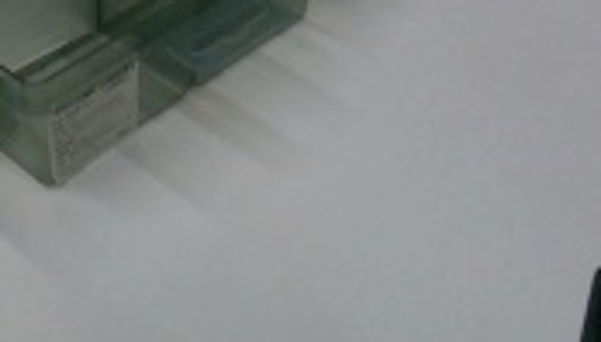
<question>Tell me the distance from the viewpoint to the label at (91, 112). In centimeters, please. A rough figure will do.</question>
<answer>approximately 21 centimeters</answer>
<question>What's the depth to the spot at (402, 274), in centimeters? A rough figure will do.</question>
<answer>approximately 22 centimeters</answer>
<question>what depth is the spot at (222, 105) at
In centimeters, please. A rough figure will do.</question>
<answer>approximately 25 centimeters</answer>
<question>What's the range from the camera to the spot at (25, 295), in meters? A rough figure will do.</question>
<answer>approximately 0.19 meters</answer>
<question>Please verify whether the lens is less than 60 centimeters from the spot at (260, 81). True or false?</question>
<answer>true</answer>
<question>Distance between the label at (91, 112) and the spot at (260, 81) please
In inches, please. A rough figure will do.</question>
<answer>approximately 3 inches</answer>
